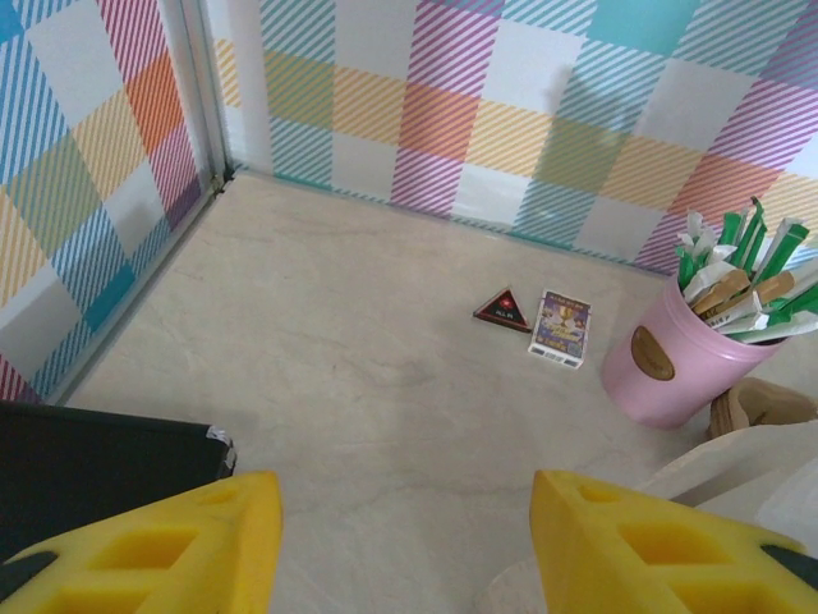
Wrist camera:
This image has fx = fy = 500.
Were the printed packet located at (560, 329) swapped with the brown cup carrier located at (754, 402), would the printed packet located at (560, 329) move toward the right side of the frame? Yes
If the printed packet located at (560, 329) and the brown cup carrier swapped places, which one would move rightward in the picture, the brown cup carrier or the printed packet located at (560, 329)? The printed packet
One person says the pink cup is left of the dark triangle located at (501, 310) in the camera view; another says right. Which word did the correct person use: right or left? Right
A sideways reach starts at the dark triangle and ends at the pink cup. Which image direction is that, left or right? Right
